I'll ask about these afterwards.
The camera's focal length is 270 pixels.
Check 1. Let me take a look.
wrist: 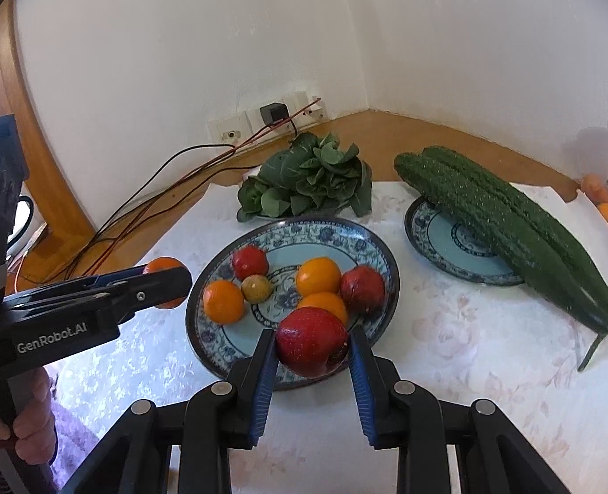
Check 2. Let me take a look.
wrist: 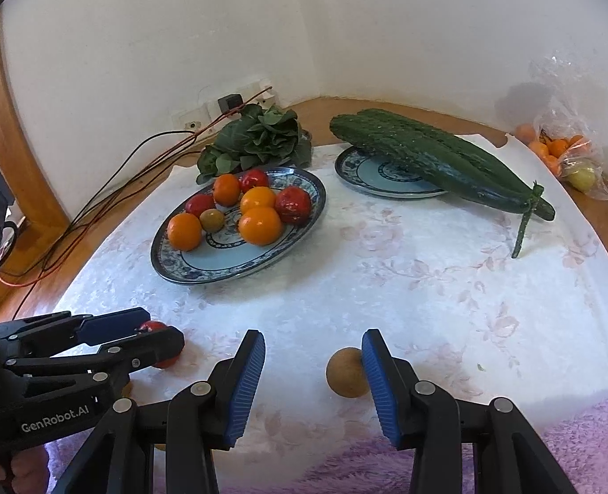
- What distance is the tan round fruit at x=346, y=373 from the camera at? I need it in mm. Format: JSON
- {"value_mm": 110}
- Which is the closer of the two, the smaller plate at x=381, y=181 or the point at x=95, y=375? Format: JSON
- {"value": "point at x=95, y=375"}
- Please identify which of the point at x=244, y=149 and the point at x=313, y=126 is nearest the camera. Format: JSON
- {"value": "point at x=244, y=149"}
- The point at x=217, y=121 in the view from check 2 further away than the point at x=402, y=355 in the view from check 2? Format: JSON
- {"value": true}
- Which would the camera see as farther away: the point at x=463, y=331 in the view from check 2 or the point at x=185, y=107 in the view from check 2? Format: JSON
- {"value": "point at x=185, y=107 in the view from check 2"}
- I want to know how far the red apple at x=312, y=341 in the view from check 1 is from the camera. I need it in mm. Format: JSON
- {"value_mm": 103}
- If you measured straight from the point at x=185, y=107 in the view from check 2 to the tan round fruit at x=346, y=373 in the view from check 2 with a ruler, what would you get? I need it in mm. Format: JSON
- {"value_mm": 658}
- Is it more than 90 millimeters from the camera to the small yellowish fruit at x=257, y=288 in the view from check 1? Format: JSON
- {"value": true}
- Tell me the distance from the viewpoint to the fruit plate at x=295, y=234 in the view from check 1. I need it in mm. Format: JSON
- {"value_mm": 274}
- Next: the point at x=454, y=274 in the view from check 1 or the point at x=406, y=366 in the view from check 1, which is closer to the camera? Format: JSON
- {"value": "point at x=406, y=366 in the view from check 1"}
